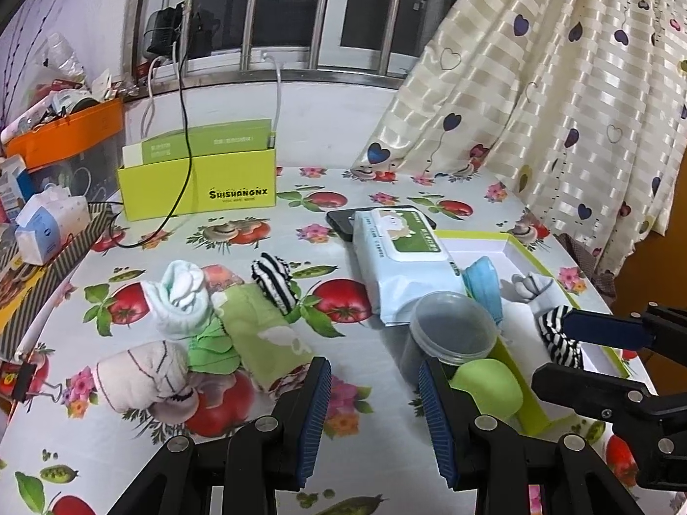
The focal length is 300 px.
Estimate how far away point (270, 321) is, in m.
0.236
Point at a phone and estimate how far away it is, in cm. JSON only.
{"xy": [340, 220], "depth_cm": 41.7}
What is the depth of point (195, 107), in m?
0.452
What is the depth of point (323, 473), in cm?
17.7
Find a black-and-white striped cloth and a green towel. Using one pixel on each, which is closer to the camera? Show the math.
Black-and-white striped cloth: pixel (272, 275), depth ≈ 23.6 cm
Green towel: pixel (269, 346), depth ≈ 21.1 cm
Comparison: 21.1 < 23.6
Closer: green towel
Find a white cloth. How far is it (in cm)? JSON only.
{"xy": [179, 302], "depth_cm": 21.0}
